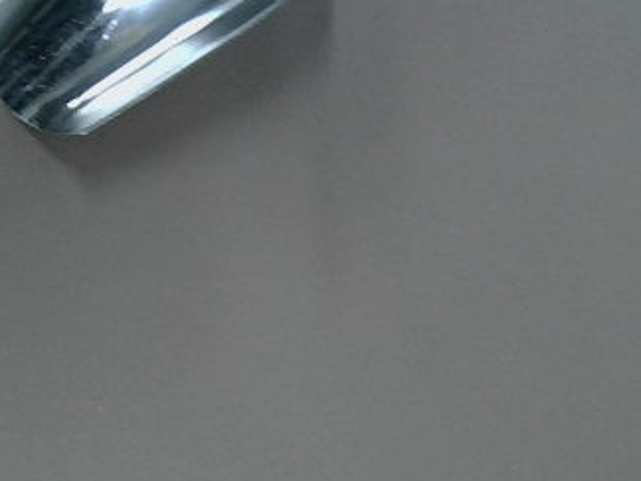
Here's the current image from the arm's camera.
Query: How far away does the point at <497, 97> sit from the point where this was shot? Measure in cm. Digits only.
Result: 36.8
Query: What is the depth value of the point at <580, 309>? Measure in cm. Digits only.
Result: 37.4
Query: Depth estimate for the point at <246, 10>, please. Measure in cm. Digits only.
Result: 32.0
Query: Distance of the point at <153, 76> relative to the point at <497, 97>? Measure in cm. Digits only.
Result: 13.3
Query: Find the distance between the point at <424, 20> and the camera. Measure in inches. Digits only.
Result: 14.3
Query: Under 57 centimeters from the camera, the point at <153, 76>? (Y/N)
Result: Y.
